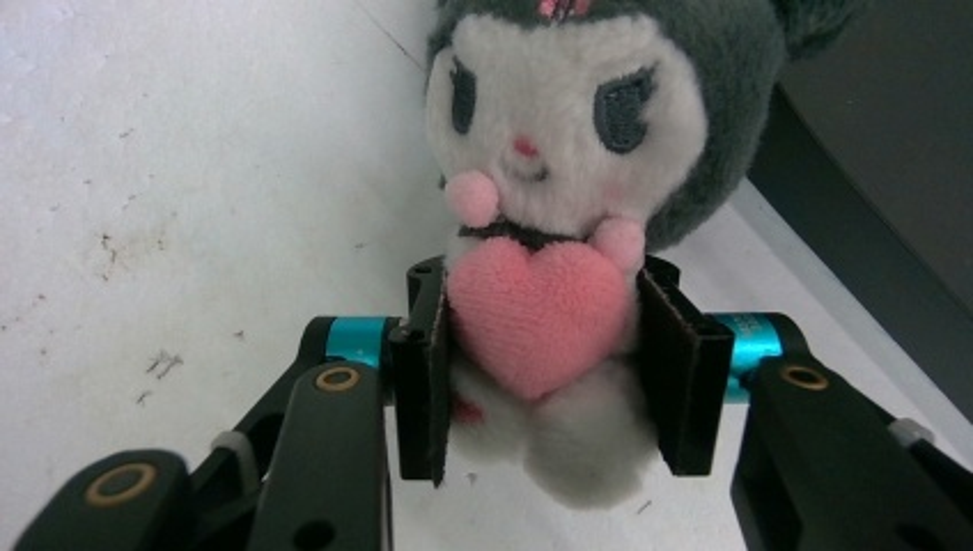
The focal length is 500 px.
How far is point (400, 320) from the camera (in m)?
0.084
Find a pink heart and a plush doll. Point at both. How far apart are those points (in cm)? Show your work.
Pink heart: at (542, 304), depth ~ 8.0 cm
Plush doll: at (600, 97), depth ~ 7.4 cm
Offset across the image ~ 3.2 cm
Depth offset = 8.0 - 7.4 = 0.6 cm
Distance = sqrt(offset across the image**2 + depth offset**2) = sqrt(3.2**2 + 0.6**2) = 3.3 cm
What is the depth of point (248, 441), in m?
0.066
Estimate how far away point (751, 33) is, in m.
0.086
